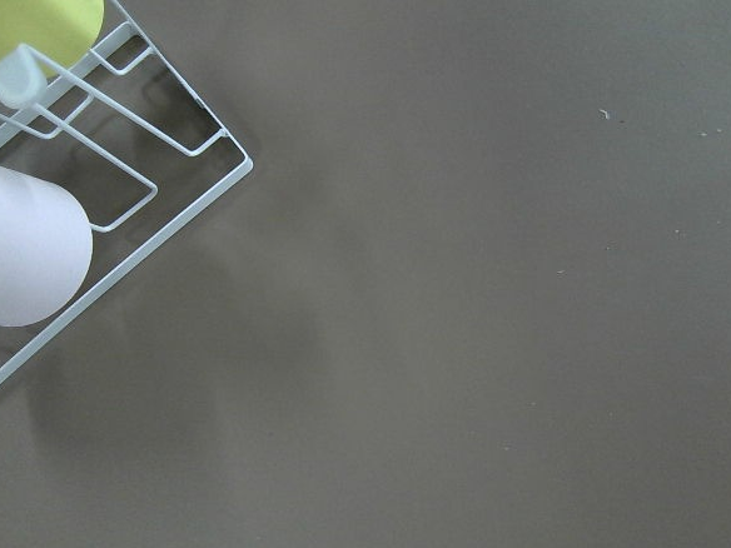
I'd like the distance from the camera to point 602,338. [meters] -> Somewhere near 0.355 m.
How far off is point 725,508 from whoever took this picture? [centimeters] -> The camera is 33.6 cm from point 725,508.
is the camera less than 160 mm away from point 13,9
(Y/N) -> N
